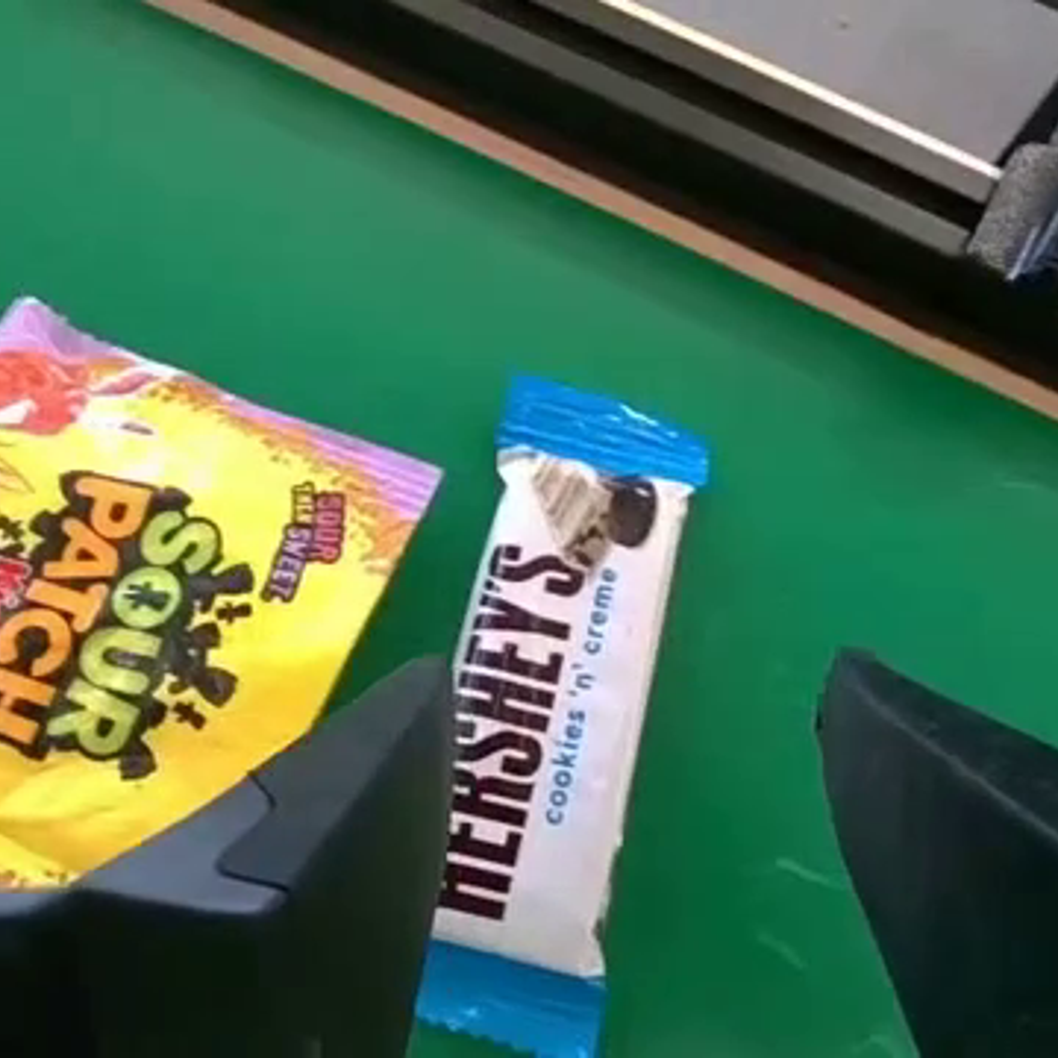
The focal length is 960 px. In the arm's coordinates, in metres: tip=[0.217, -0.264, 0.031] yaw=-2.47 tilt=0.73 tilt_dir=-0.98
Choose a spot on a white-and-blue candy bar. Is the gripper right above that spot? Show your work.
White-and-blue candy bar: at (556, 733)
Spot straight below the gripper: (618, 729)
Offset right in the picture: about -0.008 m
Offset up in the picture: about -0.001 m
Picture right, in the arm's axes = (cos(yaw), sin(yaw)) = (cos(-2.47), sin(-2.47)) = (-0.783, -0.622)
Picture up, in the arm's axes = (-sin(yaw), cos(yaw)) = (0.622, -0.783)
Move = offset right * picture right + offset up * picture up = -0.008 * (-0.783, -0.622) + (-0.001) * (0.622, -0.783) = (0.006, 0.006) m
Target = tip + move = (0.217, -0.264) + (0.006, 0.006) = (0.223, -0.258) m
Distance to move = sqrt(0.006^2 + 0.006^2) = 0.008 m
Lined up (within 0.02 m)? 0.008 < 0.02, so yes
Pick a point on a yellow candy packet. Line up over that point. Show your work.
Yellow candy packet: at (69, 601)
Spot straight below the gripper: (618, 729)
Offset right in the picture: about -0.076 m
Offset up in the picture: about 0.016 m
Picture right, in the arm's axes = (cos(yaw), sin(yaw)) = (cos(-2.47), sin(-2.47)) = (-0.783, -0.622)
Picture up, in the arm's axes = (-sin(yaw), cos(yaw)) = (0.622, -0.783)
Move = offset right * picture right + offset up * picture up = -0.076 * (-0.783, -0.622) + 0.016 * (0.622, -0.783) = (0.069, 0.035) m
Target = tip + move = (0.217, -0.264) + (0.069, 0.035) = (0.286, -0.229) m
Distance to move = sqrt(0.069^2 + 0.035^2) = 0.077 m
Lined up to begin with (within 0.02 m)? 0.077 >= 0.02, so no
